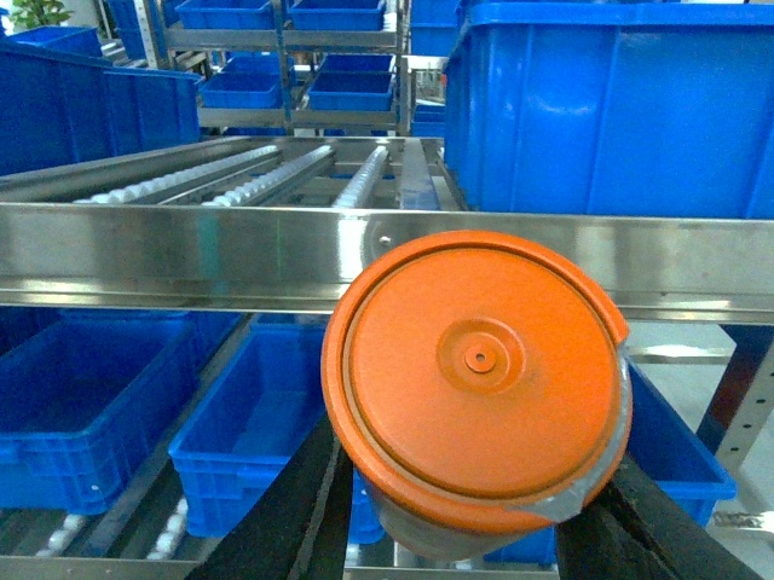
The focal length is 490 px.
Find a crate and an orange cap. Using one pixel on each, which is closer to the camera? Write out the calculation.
Crate: pixel (100, 431), depth ≈ 73.6 cm
Orange cap: pixel (472, 375), depth ≈ 6.6 cm
Comparison: 6.6 < 73.6
Closer to the camera: orange cap
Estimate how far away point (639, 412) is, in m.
0.890
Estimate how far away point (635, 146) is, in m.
0.386
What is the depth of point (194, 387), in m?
1.089
